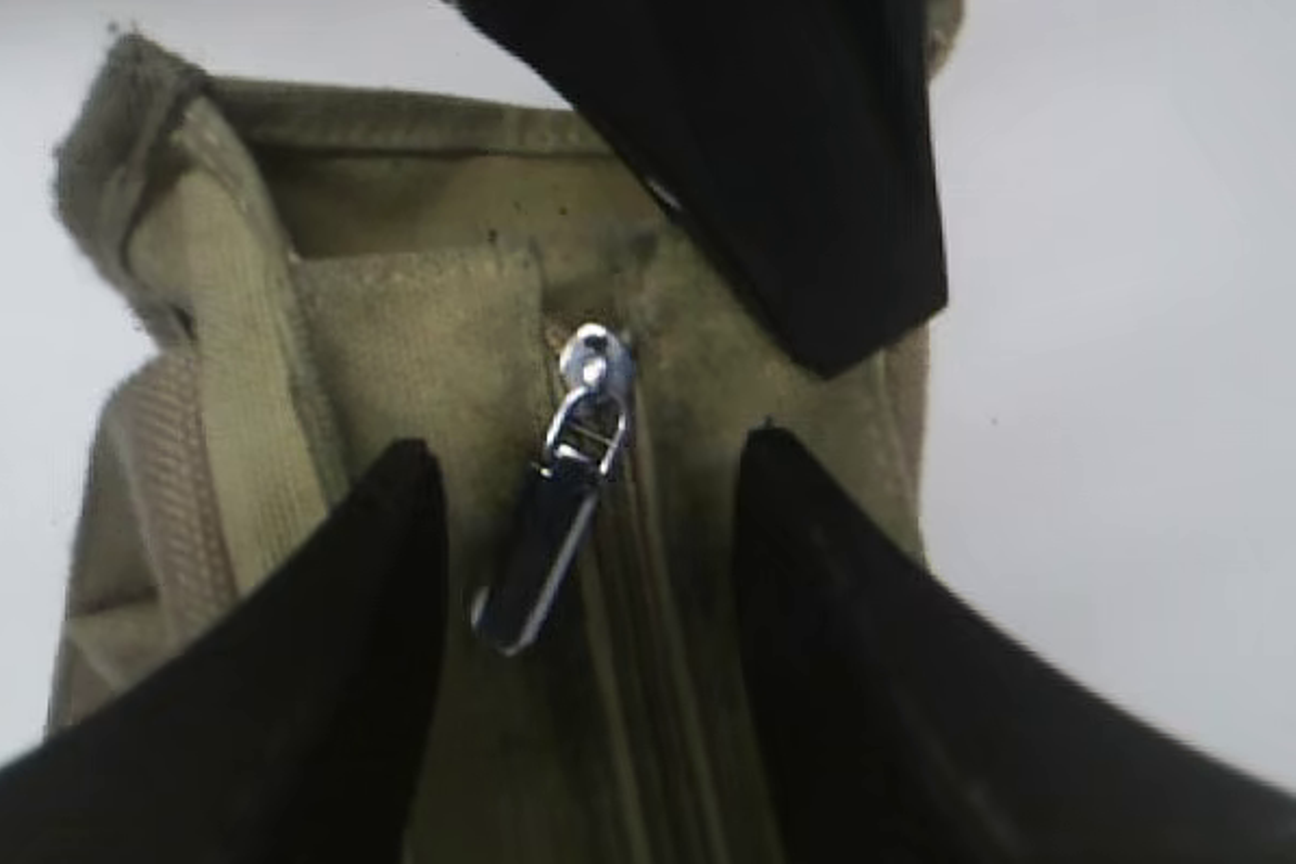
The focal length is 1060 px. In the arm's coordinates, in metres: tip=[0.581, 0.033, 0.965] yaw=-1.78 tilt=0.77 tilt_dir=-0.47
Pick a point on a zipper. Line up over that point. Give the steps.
Zipper: pixel (632, 732)
Spot straight below the gripper: (595, 527)
Gap right in the image ≈ 0.007 m
Gap up in the image ≈ -0.022 m
Image right, in the arm's axes = (cos(yaw), sin(yaw)) = (cos(-1.78), sin(-1.78)) = (-0.208, -0.978)
Image up, in the arm's axes = (-sin(yaw), cos(yaw)) = (0.978, -0.208)
Move = gap right × image right + gap up × image up = 0.007 × (-0.208, -0.978) + (-0.022) × (0.978, -0.208) = (-0.023, -0.002) m
Goal = tip + move = (0.581, 0.033) + (-0.023, -0.002) = (0.558, 0.031) m
Distance to move = √((-0.023)² + (-0.002)²) = 0.023 m
Lined up already (within 0.02 m)? 0.023 ≥ 0.02, so no
